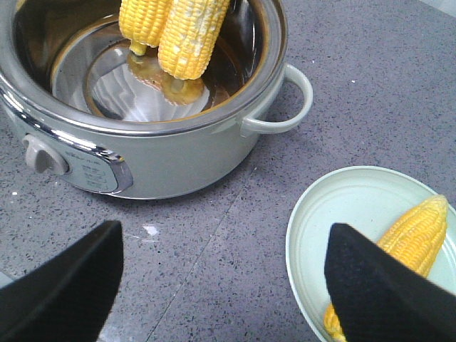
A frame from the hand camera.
Pointing the fingers straight at the corn at (194, 23) calls for a shift of 2.7 centimeters left and 7.1 centimeters up.
Pointing the fingers straight at the cob at (141, 17) calls for a shift of 7.6 centimeters left and 7.5 centimeters up.
The depth of the corn at (194, 23) is 31.0 centimeters.
Measured at the fingertips, my distance to the green plate at (366, 197) is 29.7 centimeters.
The remaining forward travel before the fingers are even with the cob at (141, 17) is 24.6 centimeters.
